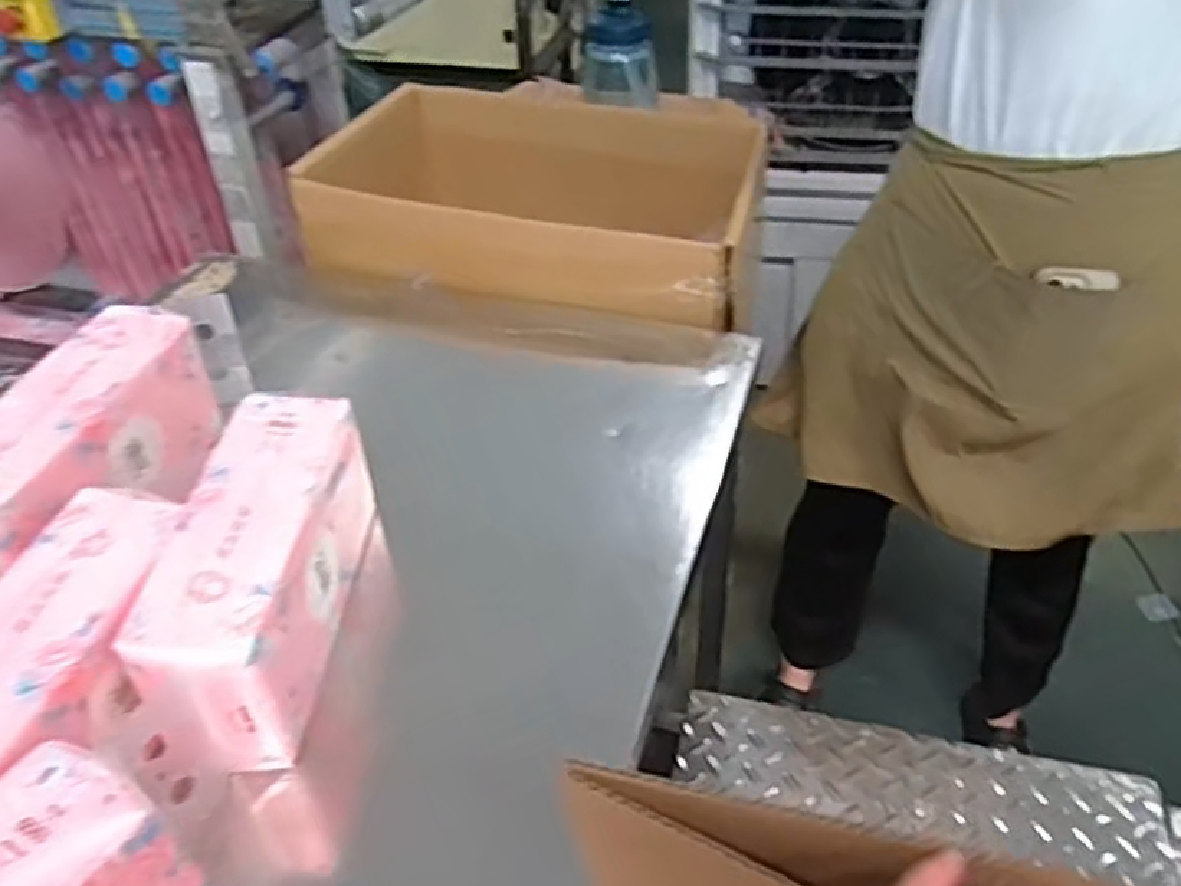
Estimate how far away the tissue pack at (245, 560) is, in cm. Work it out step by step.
Edge pixels: (349, 401), (222, 762)
Actual size ≈ 28.1 cm
Apparent size = √((349 − 222)² + (762 − 401)²) = 383 px
Focal length ≈ 940 px
Distance from the camera = focal length × actual size / apparent size = 940 × 28.1 / 383 = 69.0 cm
